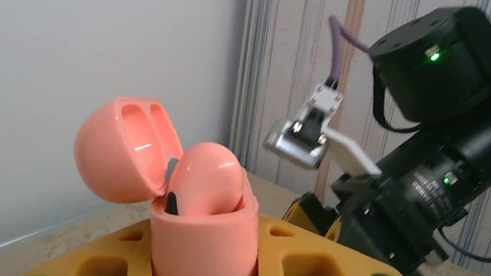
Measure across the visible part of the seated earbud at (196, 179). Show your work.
Actual size ≈ 1.4 cm
Edges: (170, 179), (242, 179)
Size in pixels = 242 − 170 = 72 px
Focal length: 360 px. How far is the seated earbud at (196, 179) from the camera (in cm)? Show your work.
Depth = focal length × actual size / size in pixels = 360 × 1.4 / 72 = 7.0 cm
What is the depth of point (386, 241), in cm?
19.8
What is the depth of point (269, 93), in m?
0.94
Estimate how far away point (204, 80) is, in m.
0.95
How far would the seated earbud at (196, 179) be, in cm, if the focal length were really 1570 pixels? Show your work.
Depth = focal length × actual size / size in pixels = 1570 × 1.4 / 72 = 30.5 cm
